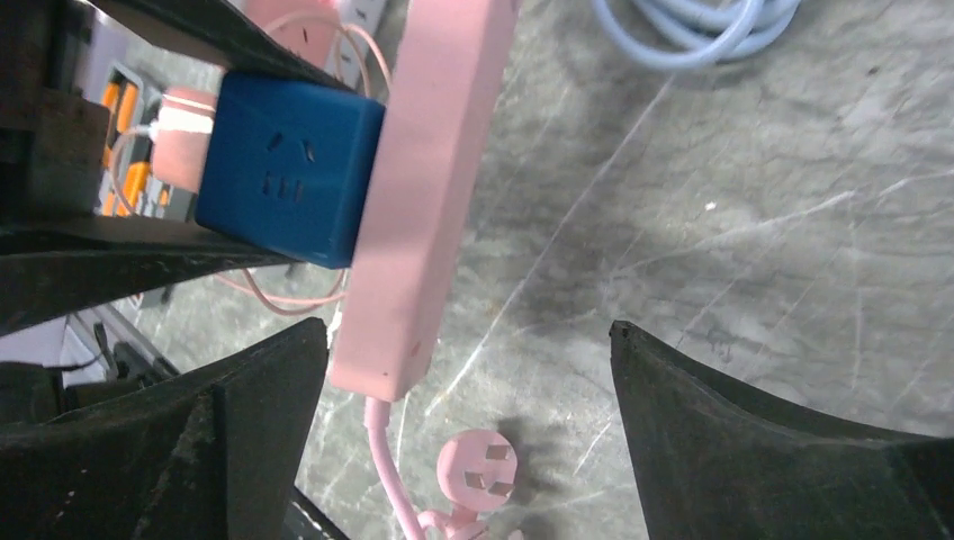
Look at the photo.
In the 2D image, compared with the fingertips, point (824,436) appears lower.
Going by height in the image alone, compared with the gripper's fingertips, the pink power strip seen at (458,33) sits higher.
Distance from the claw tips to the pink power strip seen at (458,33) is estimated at 10 cm.
